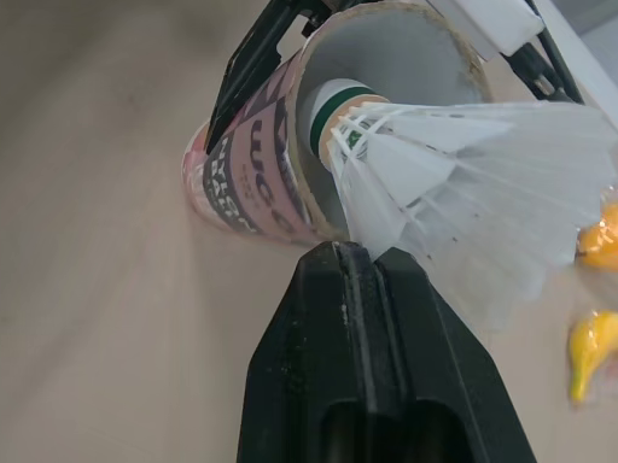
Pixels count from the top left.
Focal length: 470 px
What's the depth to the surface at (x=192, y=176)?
~219 millimeters
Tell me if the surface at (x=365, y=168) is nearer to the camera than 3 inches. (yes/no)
No
